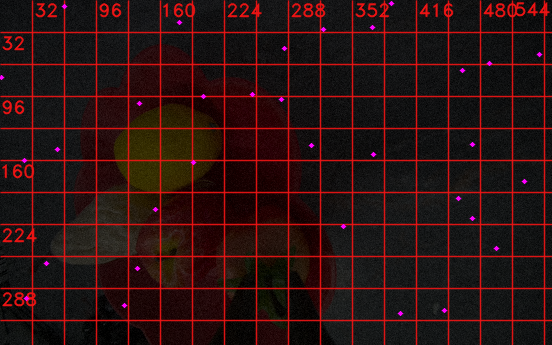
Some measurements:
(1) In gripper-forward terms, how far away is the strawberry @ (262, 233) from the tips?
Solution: 2.2cm
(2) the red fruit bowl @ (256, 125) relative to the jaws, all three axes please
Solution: 0.7cm left, then 5.4cm up, then 7.1cm forward
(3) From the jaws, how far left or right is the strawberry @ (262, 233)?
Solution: 0.3cm left
